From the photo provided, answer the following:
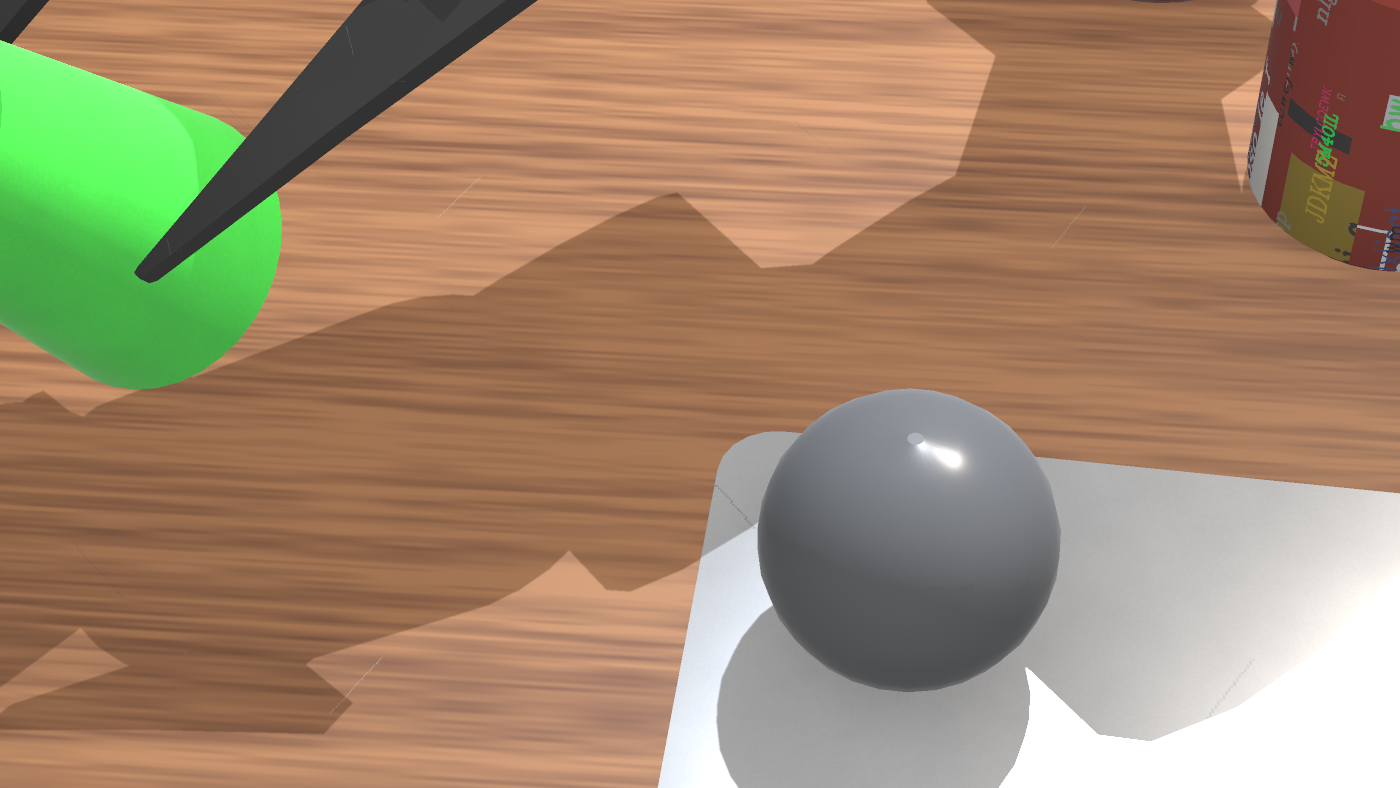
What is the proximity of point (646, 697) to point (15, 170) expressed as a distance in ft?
0.60

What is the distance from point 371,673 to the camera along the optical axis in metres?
0.61

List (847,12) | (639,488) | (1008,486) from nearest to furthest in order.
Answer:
(1008,486) < (639,488) < (847,12)

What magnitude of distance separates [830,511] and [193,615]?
15.8cm

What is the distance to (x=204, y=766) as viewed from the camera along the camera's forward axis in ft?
1.96

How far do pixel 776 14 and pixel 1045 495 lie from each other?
0.778 feet

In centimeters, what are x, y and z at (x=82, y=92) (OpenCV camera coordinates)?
(-13.0, -6.4, 56.8)

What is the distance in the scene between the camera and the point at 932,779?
1.939ft

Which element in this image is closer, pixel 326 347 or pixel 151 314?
pixel 151 314

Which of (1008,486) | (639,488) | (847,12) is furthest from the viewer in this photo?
(847,12)

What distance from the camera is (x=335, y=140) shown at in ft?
1.86

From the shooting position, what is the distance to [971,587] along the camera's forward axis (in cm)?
56.4

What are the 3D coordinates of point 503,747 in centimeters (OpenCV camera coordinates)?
(-4.4, 7.9, 59.8)

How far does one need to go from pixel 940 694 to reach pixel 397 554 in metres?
0.13

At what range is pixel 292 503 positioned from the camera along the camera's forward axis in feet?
2.12

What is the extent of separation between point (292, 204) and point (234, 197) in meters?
0.15

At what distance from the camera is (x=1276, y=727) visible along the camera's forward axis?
23.59 inches

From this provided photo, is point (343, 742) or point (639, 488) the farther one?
point (639, 488)

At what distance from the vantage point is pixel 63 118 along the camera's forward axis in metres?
0.56

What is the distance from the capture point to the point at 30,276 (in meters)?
0.56

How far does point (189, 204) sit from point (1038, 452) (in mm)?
213

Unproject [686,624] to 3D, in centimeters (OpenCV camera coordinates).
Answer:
(-0.3, 5.3, 62.1)
